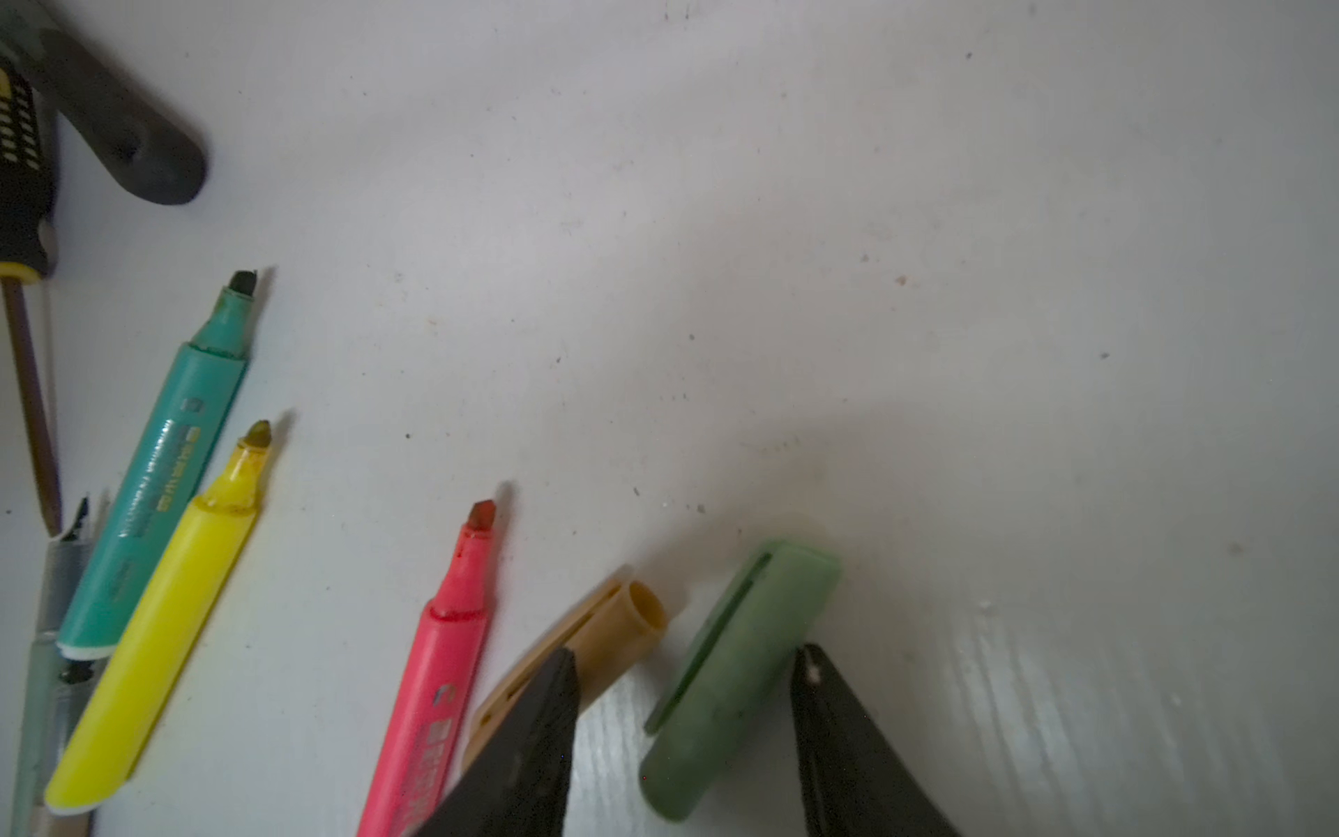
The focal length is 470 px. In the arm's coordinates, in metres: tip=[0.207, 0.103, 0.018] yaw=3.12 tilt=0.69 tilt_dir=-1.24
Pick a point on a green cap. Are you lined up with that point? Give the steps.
Green cap: pixel (740, 674)
Spot straight below the gripper: (685, 669)
Error right in the picture ≈ 0.013 m
Error up in the picture ≈ 0.000 m
Picture right, in the arm's axes = (cos(yaw), sin(yaw)) = (cos(3.12), sin(3.12)) = (-1.000, 0.022)
Picture up, in the arm's axes = (-sin(yaw), cos(yaw)) = (-0.022, -1.000)
Move = error right × picture right + error up × picture up = 0.013 × (-1.000, 0.022) + 0.000 × (-0.022, -1.000) = (-0.013, 0.000) m
Goal = tip + move = (0.207, 0.103) + (-0.013, 0.000) = (0.194, 0.103) m
Distance to move = √((-0.013)² + 0.000²) = 0.013 m
Lined up (within 0.02 m)? 0.013 < 0.02, so yes
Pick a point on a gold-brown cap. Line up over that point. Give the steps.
Gold-brown cap: pixel (617, 639)
Spot straight below the gripper: (685, 669)
Error right in the picture ≈ -0.013 m
Error up in the picture ≈ 0.006 m
Picture right, in the arm's axes = (cos(yaw), sin(yaw)) = (cos(3.12), sin(3.12)) = (-1.000, 0.022)
Picture up, in the arm's axes = (-sin(yaw), cos(yaw)) = (-0.022, -1.000)
Move = error right × picture right + error up × picture up = -0.013 × (-1.000, 0.022) + 0.006 × (-0.022, -1.000) = (0.013, -0.006) m
Goal = tip + move = (0.207, 0.103) + (0.013, -0.006) = (0.220, 0.097) m
Distance to move = √(0.013² + (-0.006)²) = 0.014 m
Lined up already (within 0.02 m)? 0.014 < 0.02, so yes
